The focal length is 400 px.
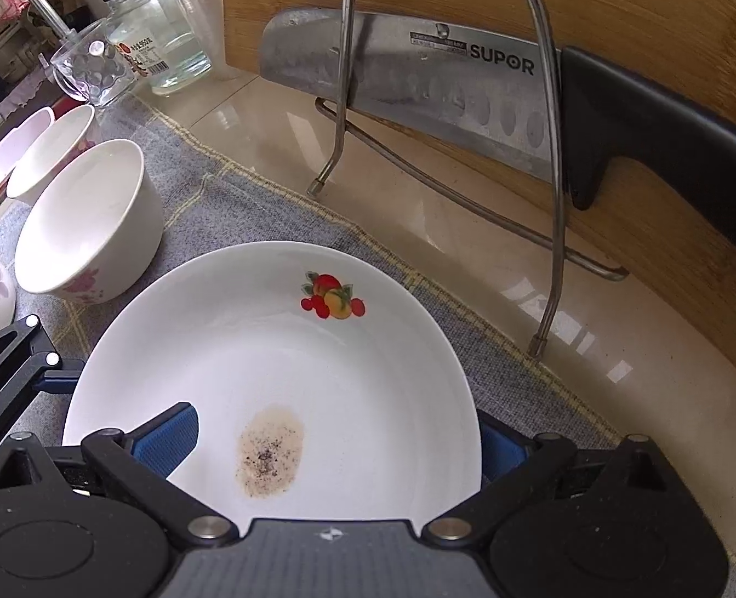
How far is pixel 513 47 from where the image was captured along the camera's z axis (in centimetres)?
9.8

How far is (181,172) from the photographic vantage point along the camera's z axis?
0.833ft

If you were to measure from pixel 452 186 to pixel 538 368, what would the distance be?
105 mm

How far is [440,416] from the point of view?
130mm

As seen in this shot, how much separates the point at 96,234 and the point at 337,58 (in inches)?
7.89

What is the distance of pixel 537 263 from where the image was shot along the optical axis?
0.183m

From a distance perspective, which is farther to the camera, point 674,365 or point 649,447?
point 674,365

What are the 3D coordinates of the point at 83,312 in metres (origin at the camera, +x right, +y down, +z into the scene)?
(-0.184, 0.007, 0.219)

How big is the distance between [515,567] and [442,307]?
14.1 centimetres

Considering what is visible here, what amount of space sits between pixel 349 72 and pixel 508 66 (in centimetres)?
7.6

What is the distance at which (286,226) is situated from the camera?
21.5cm

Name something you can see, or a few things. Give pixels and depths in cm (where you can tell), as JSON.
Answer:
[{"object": "glass jar", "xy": [163, 37]}, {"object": "knife", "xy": [427, 81], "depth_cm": 13.1}]

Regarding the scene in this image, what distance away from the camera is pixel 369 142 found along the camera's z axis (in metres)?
0.191

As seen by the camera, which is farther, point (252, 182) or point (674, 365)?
point (252, 182)

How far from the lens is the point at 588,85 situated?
85 mm

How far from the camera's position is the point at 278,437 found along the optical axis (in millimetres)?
158

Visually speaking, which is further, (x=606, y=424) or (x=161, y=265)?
(x=161, y=265)

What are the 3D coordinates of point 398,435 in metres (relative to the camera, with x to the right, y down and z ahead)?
(0.012, 0.050, 0.146)
